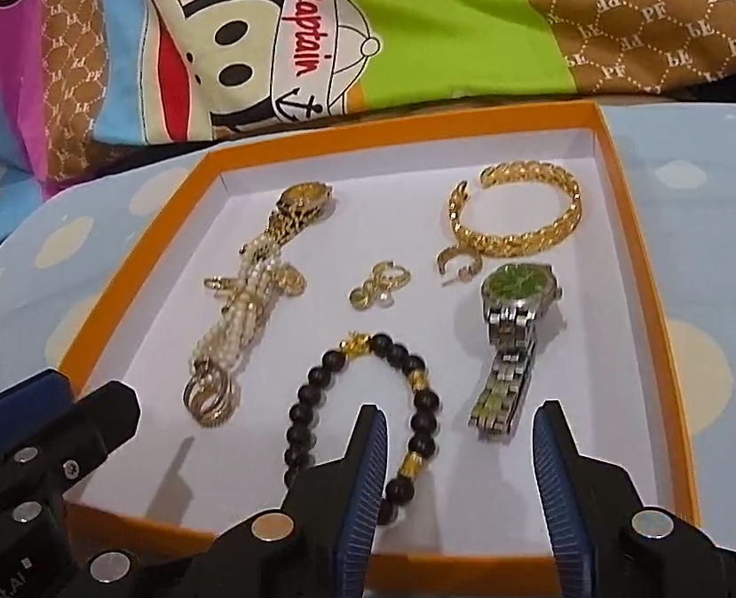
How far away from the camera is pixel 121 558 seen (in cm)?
7.1

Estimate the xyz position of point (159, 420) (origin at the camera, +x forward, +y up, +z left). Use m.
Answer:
(0.199, -0.046, 0.081)

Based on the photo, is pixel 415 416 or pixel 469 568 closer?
pixel 469 568

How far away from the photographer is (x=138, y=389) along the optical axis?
0.213 meters

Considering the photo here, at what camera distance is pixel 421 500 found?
147mm

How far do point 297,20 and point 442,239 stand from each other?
27.6 cm

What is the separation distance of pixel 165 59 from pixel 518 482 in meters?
0.436

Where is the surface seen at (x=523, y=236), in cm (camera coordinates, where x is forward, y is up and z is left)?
(20.7, 2.4, -6.0)

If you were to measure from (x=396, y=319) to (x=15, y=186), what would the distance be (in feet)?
1.805

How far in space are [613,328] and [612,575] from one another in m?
0.117

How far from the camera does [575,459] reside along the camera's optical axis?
3.65 inches

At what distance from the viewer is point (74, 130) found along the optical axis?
46.4cm

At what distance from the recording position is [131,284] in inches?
9.06

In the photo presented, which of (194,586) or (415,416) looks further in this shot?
(415,416)

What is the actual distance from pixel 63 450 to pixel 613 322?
0.560 feet

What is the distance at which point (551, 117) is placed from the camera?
239 mm

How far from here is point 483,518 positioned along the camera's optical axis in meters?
0.138

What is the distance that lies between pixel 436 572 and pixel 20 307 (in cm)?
30.4

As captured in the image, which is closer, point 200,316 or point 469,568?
point 469,568

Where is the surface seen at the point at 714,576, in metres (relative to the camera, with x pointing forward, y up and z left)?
(0.057, -0.039, -0.046)

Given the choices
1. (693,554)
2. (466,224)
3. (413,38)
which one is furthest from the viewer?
(413,38)

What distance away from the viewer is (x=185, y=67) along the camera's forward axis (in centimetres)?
41.8

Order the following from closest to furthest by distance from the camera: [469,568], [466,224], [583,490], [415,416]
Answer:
[583,490], [469,568], [415,416], [466,224]
